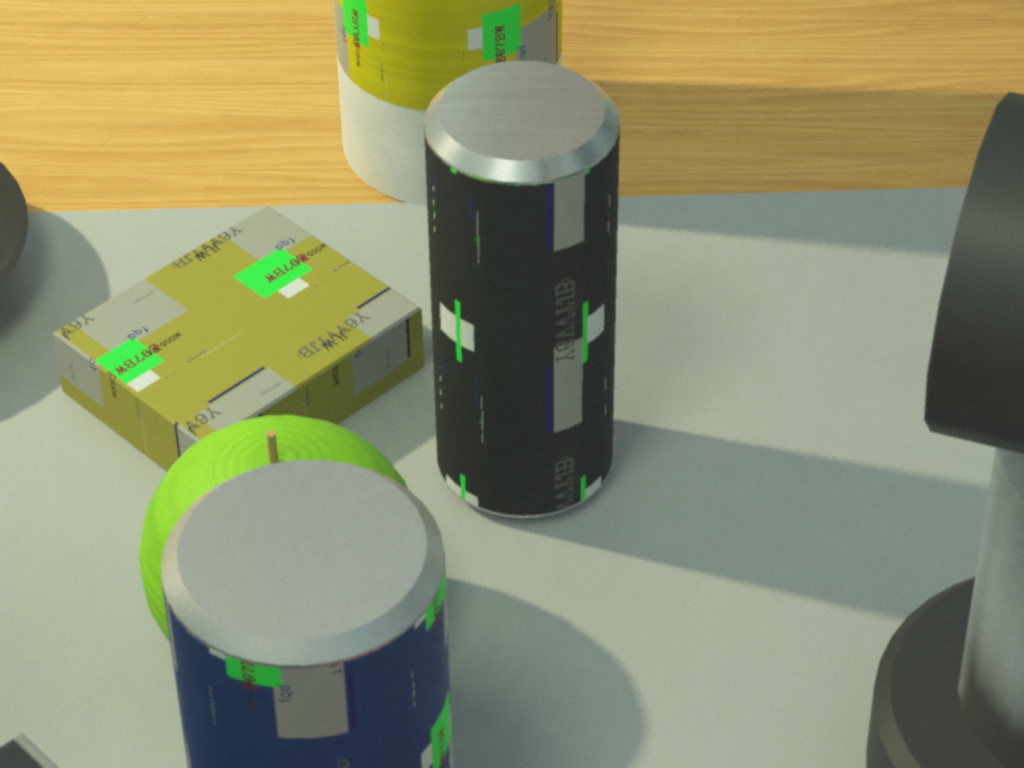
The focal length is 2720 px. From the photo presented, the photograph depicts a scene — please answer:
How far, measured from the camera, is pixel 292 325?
32.80 inches

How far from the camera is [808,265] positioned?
0.89 metres

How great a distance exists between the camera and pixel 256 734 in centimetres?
62.8

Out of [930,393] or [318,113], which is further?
[318,113]

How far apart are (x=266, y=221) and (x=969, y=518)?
0.24 metres

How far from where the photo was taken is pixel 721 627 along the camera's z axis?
0.78 m

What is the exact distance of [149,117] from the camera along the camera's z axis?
956mm

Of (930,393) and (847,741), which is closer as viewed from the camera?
(930,393)

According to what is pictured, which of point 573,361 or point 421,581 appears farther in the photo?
point 573,361

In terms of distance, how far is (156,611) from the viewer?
0.73 meters

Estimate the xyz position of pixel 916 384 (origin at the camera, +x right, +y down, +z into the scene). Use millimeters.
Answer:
(126, 0, 849)

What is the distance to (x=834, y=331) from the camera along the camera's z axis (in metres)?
0.87

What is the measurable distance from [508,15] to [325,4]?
0.504 ft

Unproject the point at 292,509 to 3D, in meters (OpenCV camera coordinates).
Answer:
(-0.052, 0.030, 0.639)

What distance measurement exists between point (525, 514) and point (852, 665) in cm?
10.7

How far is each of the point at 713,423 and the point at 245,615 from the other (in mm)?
257

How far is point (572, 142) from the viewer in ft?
2.37
